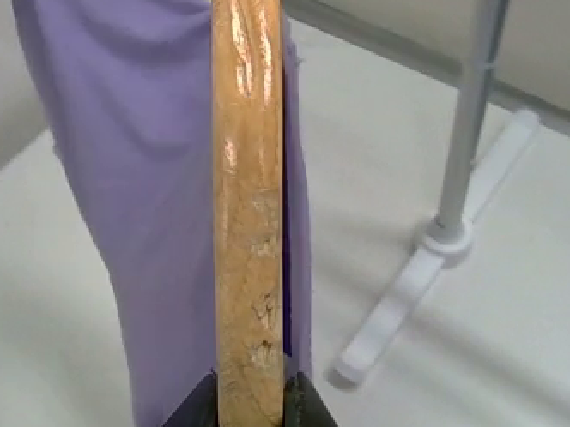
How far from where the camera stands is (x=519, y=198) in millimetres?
736

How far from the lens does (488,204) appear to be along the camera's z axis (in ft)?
2.413

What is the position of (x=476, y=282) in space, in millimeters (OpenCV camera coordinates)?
(194, 70, 685)

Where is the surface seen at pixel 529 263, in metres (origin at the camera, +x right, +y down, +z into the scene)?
(0.249, 0.051, 0.689)

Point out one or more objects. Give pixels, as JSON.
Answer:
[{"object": "shirt", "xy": [117, 136]}]

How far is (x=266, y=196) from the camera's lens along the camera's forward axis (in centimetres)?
10.8

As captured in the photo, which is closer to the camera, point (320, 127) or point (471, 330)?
point (471, 330)

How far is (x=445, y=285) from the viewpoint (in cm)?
68.6

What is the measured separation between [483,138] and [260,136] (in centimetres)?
72.4

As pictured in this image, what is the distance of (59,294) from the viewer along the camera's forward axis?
29.29 inches

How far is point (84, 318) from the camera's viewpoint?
721mm

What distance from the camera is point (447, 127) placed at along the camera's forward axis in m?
0.805

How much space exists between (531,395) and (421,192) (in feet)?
0.825

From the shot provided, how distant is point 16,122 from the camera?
0.912 meters

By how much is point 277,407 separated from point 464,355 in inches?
22.42

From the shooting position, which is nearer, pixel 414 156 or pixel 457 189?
pixel 457 189

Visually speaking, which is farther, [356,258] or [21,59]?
[21,59]

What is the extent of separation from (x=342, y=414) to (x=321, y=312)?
0.357 ft
